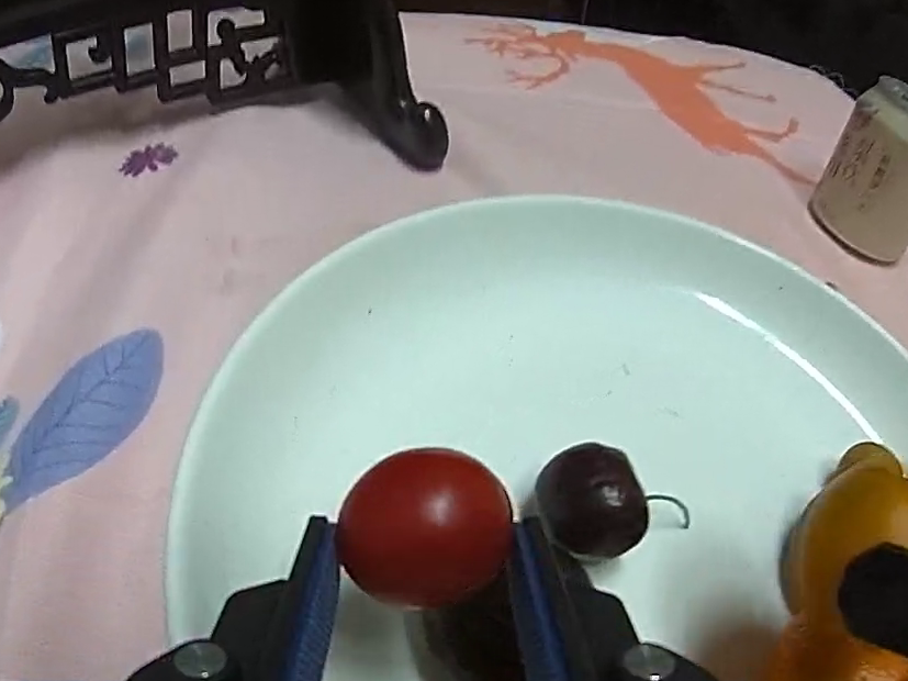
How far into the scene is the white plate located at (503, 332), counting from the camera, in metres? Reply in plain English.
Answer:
The distance between the lens and the white plate located at (503, 332) is 0.216 m.
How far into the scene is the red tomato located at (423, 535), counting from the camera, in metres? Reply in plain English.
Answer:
The distance between the lens and the red tomato located at (423, 535) is 0.109 m.
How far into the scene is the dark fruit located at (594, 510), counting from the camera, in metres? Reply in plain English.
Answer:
The distance between the lens and the dark fruit located at (594, 510) is 0.155 m.
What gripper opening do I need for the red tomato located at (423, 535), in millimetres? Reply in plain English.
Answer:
The width across the red tomato located at (423, 535) works out to 30 mm.
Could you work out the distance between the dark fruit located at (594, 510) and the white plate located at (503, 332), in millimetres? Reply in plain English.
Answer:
A straight line from the dark fruit located at (594, 510) to the white plate located at (503, 332) would be 78 mm long.
